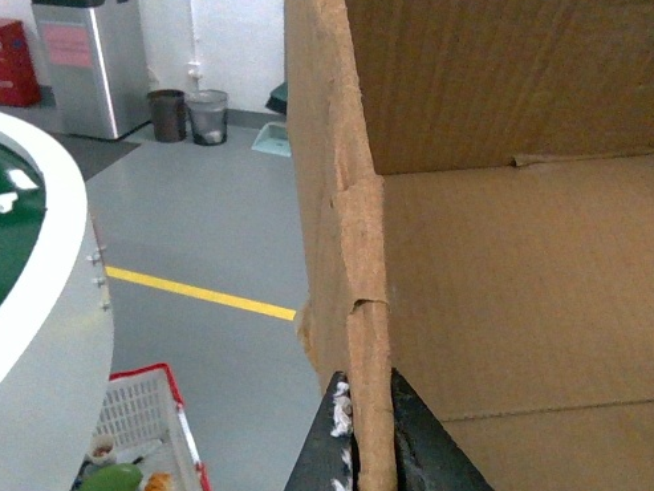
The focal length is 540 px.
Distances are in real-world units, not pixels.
(1) How far is the spot at pixel (353, 80) located from the spot at pixel (547, 24)?
Solution: Approximately 191 mm.
(2) Tell me the distance between the spot at pixel (577, 166) and the spot at pixel (385, 1).
Solution: Approximately 179 mm.
(3) distance from camera to the spot at pixel (547, 24)?
Solution: Approximately 255 mm.
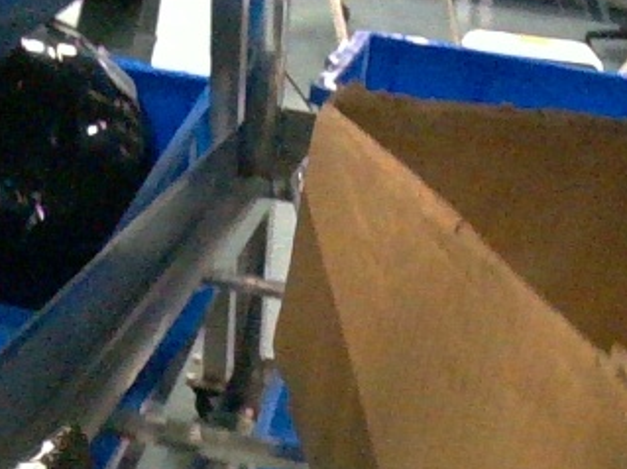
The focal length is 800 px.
(4) How far is the box seen at (559, 428) located from the spot at pixel (488, 430)?
Solution: Approximately 36 mm.
(5) Tell me the distance between the spot at pixel (124, 67) and the spot at pixel (348, 328).
Solution: Approximately 763 mm.
(6) distance from camera to the spot at pixel (586, 238)?
Solution: Approximately 508 mm.
